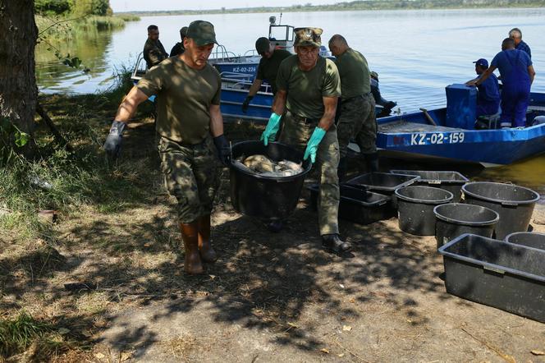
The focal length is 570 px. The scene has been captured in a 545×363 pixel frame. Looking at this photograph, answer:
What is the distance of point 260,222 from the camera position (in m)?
6.61

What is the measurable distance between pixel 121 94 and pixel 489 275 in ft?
35.9

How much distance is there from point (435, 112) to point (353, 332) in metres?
7.54

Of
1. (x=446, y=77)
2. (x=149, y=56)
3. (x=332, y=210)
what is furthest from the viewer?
(x=446, y=77)

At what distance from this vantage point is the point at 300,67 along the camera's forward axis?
577 centimetres

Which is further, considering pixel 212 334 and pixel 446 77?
pixel 446 77

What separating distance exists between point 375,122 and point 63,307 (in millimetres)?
5265

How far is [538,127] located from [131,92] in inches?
313

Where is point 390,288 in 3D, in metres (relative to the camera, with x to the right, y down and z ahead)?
(1.07, 0.98, 5.16)

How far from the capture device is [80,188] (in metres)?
6.82

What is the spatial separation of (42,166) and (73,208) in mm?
925

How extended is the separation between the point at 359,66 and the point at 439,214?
273 cm

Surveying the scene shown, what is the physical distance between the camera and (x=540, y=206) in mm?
8594

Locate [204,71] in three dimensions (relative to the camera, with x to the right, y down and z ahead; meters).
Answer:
(-0.58, -0.94, 4.84)

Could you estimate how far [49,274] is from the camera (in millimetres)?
5055

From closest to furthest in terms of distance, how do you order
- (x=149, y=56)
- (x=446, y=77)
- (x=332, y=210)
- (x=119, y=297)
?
(x=119, y=297) < (x=332, y=210) < (x=149, y=56) < (x=446, y=77)

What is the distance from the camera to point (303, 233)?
6.41 metres

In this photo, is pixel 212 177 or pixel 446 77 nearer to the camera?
pixel 212 177

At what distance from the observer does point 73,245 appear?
18.6ft

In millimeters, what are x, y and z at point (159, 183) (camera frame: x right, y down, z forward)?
(-1528, 28, 7668)

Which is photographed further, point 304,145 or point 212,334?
point 304,145

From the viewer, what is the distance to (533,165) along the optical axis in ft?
35.8

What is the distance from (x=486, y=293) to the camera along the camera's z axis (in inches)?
188
